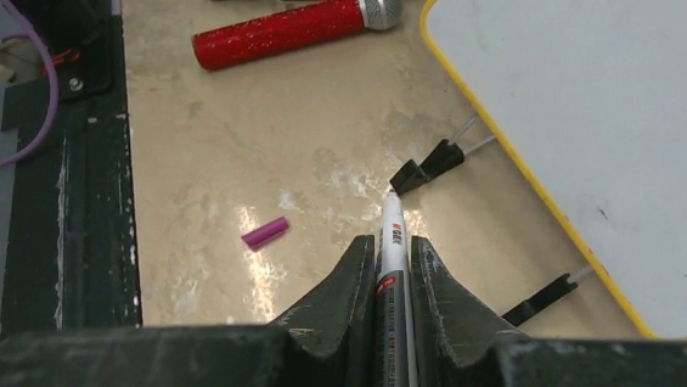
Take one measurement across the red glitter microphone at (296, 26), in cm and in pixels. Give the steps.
True size ~ 22.9 cm
Endpoints: (194, 52), (402, 0)
Apparent size = sqrt((402 - 194)**2 + (52 - 0)**2) = 214 px
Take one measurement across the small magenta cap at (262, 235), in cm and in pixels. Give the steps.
True size ~ 4.1 cm
Endpoints: (245, 244), (288, 223)
Apparent size = sqrt((288 - 245)**2 + (244 - 223)**2) = 48 px
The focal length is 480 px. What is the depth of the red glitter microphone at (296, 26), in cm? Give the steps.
Distance = focal length * true size / apparent size = 480 * 22.9 / 214 = 51.4 cm
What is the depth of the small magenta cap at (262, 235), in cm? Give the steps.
Distance = focal length * true size / apparent size = 480 * 4.1 / 48 = 41.0 cm
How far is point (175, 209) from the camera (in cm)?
44.8
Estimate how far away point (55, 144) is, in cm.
48.6
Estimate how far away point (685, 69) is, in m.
0.257
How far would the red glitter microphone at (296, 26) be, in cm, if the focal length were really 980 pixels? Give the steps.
Distance = focal length * true size / apparent size = 980 * 22.9 / 214 = 104.9 cm
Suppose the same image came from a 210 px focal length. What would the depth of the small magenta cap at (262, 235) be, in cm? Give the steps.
Distance = focal length * true size / apparent size = 210 * 4.1 / 48 = 17.9 cm
